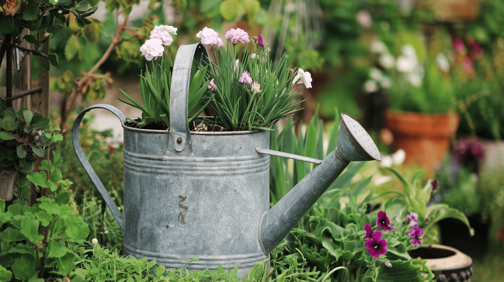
So how far away from us is the watering can side handle located at x=88, y=165 in this picture? Tell me briefly.

Maybe 1070 mm.

At what distance from the camera does the watering can spout located at x=316, y=183 appear? Tell me briefly.

About 958 mm from the camera.

What's the distance from my viewpoint to the terracotta pot located at x=421, y=135? Answer in a sentence.

That's 2262 mm.

Distance of the watering can side handle located at x=88, y=165 relative to the watering can spout located at x=316, y=183? Tell me briefly.

Approximately 365 mm.

I'm trying to figure out if the dark ceramic pot located at x=445, y=263 or the galvanized watering can located at x=211, y=187 is closer to the camera. Which? Tell me briefly.

Closer: the galvanized watering can

Taking depth into account, what's the distance between the point at x=7, y=53 and the galvanized watering can located at x=211, y=187? Tell me briefly.

approx 352 mm

Find the depth of the point at x=7, y=53. Answer in a sentence.

That's 978 mm.

